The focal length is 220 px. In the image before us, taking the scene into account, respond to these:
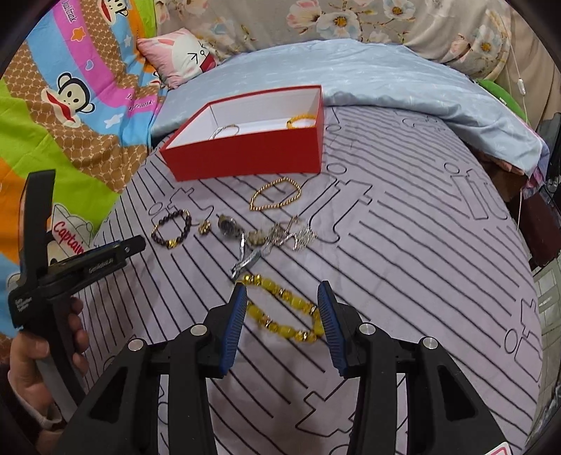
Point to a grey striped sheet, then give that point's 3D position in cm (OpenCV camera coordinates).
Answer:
[403,245], at (11.8, 1.0, 18.8)

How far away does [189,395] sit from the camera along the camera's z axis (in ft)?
0.149

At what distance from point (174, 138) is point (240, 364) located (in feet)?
1.084

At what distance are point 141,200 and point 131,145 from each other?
10.36 inches

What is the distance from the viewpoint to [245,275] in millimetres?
197

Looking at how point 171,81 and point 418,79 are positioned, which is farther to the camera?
point 171,81

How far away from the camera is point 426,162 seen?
245 millimetres

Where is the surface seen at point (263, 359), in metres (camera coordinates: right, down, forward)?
(-0.015, 0.101, 0.157)

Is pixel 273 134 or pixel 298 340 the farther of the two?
pixel 273 134

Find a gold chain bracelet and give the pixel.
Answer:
[277,198]

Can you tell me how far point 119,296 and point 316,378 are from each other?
9.76 inches

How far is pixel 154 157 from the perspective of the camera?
15.93 inches

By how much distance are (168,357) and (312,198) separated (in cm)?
21.4

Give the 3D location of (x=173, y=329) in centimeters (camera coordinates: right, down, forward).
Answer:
(-10.8, 9.3, 18.2)

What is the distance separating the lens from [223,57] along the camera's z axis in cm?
86.1

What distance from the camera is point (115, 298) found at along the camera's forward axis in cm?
21.4

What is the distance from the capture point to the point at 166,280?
217 mm

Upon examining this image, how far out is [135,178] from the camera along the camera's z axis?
36.7 cm

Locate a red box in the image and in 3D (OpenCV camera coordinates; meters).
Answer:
(252, 154), at (-0.035, -0.100, 0.255)

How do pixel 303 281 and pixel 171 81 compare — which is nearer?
pixel 303 281
